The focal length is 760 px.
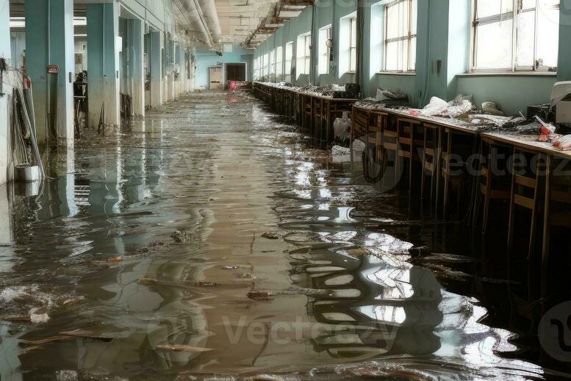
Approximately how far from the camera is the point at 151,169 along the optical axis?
8771 millimetres

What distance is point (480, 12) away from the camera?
882 cm

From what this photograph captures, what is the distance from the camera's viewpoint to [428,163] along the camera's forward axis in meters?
7.31

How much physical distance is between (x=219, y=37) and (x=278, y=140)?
23.2 metres

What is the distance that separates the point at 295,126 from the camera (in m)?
16.2

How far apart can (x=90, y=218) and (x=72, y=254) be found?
3.87ft

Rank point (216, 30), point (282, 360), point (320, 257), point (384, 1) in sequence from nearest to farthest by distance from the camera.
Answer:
point (282, 360) < point (320, 257) < point (384, 1) < point (216, 30)

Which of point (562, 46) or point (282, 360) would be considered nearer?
point (282, 360)

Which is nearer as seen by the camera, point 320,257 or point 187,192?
point 320,257

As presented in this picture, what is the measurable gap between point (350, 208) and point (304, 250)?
1650 millimetres

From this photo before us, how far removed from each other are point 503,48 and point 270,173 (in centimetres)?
283

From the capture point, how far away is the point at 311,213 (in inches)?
237

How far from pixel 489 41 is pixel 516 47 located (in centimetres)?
91

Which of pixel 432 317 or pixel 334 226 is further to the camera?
pixel 334 226

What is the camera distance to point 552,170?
4689 mm

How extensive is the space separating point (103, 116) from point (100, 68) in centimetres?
100

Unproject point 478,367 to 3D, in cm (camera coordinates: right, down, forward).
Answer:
(73, 67, 293)

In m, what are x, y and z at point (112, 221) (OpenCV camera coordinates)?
(-1.30, 0.23, 5.59)

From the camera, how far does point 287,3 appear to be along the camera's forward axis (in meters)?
16.2

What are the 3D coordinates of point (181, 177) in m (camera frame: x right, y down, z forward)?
(-1.13, -0.14, 8.10)

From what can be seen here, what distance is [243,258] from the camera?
4.51m

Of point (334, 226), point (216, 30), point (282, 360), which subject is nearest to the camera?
point (282, 360)

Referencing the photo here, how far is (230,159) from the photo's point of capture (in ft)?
32.1
